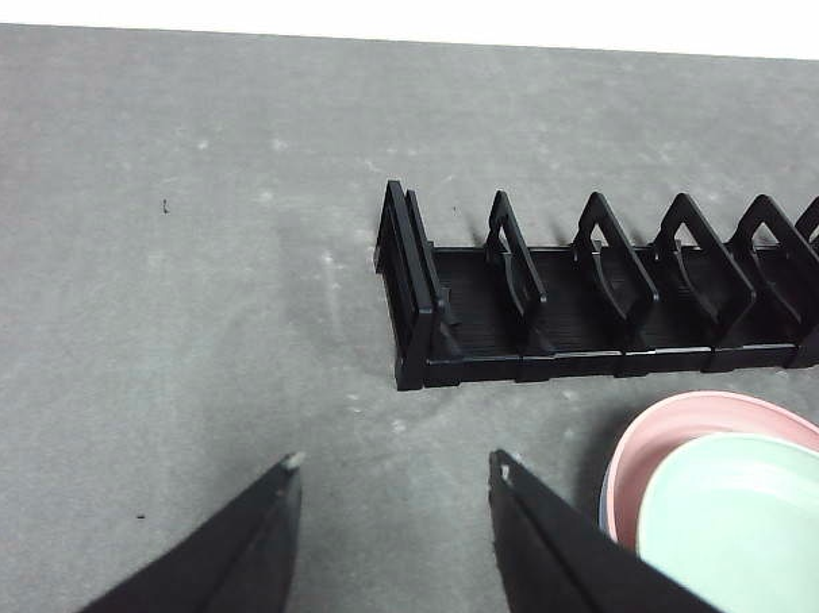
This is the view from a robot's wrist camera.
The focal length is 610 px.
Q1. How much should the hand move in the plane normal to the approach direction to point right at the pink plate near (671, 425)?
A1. To center the pink plate near (671, 425) on the tool axis, the gripper moves 173 mm to the right and 126 mm down.

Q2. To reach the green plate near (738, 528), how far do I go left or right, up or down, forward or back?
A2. Head 205 mm to the right, 175 mm down and 201 mm forward.

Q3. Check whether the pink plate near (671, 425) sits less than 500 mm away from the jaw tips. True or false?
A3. true

